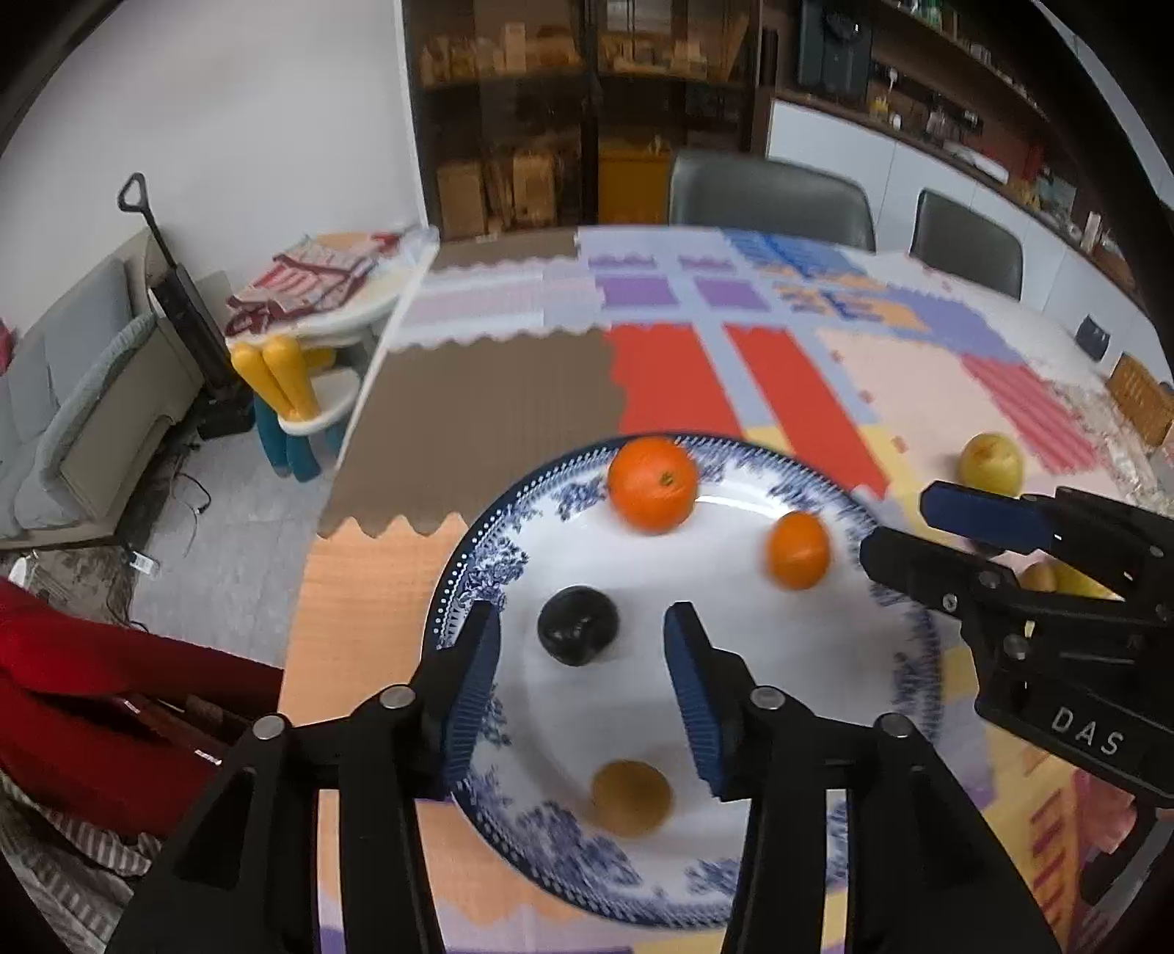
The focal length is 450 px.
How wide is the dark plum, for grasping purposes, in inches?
I'd put it at 1.2 in.
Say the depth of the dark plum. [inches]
Roughly 5.9 in.
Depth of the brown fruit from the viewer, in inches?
Close to 4.5 in.
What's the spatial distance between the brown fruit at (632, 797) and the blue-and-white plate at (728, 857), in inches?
Approximately 1.8 in.
